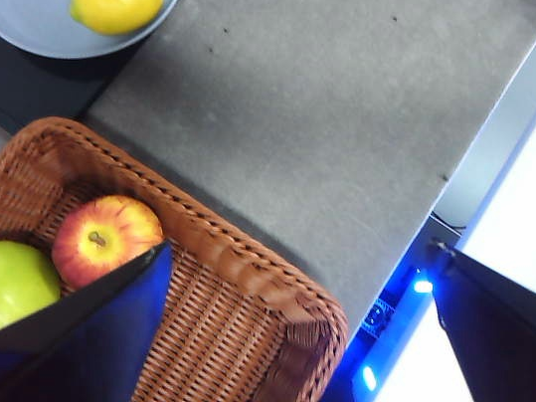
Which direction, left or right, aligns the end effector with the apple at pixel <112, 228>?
left
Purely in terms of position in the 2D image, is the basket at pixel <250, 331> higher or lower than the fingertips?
lower
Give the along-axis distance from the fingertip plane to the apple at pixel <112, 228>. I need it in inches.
6.7
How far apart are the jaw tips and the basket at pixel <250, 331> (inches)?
2.1
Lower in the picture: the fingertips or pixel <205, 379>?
pixel <205, 379>
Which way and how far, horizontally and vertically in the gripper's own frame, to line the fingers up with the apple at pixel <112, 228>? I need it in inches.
5.3 left, then 3.3 down
